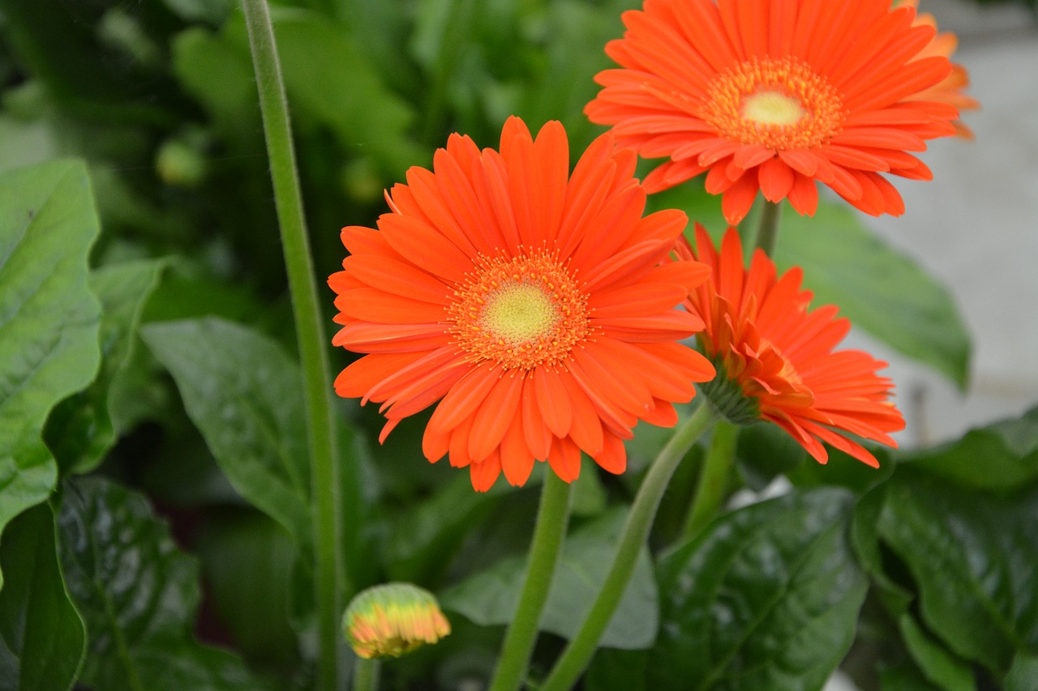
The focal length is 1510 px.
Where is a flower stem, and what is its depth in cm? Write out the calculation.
Location: (626, 551)
Edge pixels: (558, 690), (703, 403)
Size in the image = √((703 − 558)² + (690 − 403)²) = 322 px
True size ≈ 7.8 cm
Distance = focal length × true size / size in the image = 1510 × 7.8 / 322 = 36.6 cm
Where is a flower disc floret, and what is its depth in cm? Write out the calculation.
Location: (774, 104)
Edge pixels: (707, 98), (844, 113)
Size in the image = √((844 − 707)² + (113 − 98)²) = 138 px
True size ≈ 3.2 cm
Distance = focal length × true size / size in the image = 1510 × 3.2 / 138 = 35.0 cm
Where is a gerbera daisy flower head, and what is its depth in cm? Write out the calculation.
Location: (519, 307)
Edge pixels: (332, 276), (712, 366)
Size in the image = √((712 − 332)² + (366 − 276)²) = 391 px
True size ≈ 8.1 cm
Distance = focal length × true size / size in the image = 1510 × 8.1 / 391 = 31.3 cm
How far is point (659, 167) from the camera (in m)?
0.337
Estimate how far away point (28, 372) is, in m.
0.399
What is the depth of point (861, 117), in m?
0.340
